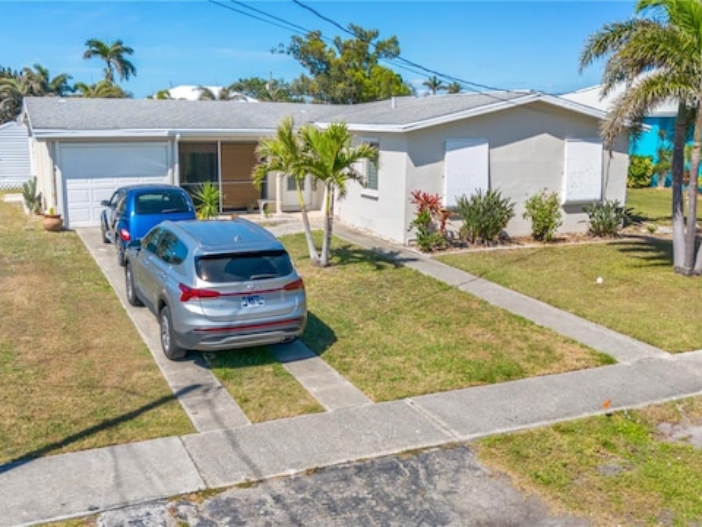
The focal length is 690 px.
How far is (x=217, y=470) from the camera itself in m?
6.30

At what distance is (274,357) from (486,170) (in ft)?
32.8

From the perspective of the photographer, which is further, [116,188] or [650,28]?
[116,188]

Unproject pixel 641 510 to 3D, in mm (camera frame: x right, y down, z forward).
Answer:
(2449, 2079, 5831)

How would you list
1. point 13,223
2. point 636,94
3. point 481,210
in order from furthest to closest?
1. point 13,223
2. point 481,210
3. point 636,94

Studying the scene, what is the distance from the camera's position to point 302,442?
6890mm

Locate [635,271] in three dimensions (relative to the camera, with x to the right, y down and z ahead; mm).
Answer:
(5964, 169, 14495)

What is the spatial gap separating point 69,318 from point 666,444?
336 inches

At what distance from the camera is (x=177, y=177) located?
2031 centimetres

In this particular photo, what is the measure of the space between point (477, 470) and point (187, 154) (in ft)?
57.2

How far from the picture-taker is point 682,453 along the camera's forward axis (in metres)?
6.86

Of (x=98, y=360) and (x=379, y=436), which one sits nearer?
(x=379, y=436)

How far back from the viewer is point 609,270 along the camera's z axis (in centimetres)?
1464

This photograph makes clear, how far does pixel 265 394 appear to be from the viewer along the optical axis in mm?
8060

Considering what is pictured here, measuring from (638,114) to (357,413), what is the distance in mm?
8787

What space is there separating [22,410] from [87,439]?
1140mm

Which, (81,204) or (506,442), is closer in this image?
(506,442)

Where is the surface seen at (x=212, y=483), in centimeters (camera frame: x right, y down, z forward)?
(-122, 195, 608)

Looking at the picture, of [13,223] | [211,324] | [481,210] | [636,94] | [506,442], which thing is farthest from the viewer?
[13,223]

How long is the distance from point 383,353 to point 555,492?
3766 mm

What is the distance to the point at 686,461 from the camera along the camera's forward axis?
6.68 metres

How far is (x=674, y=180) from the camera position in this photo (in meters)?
14.0

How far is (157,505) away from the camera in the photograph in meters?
5.72
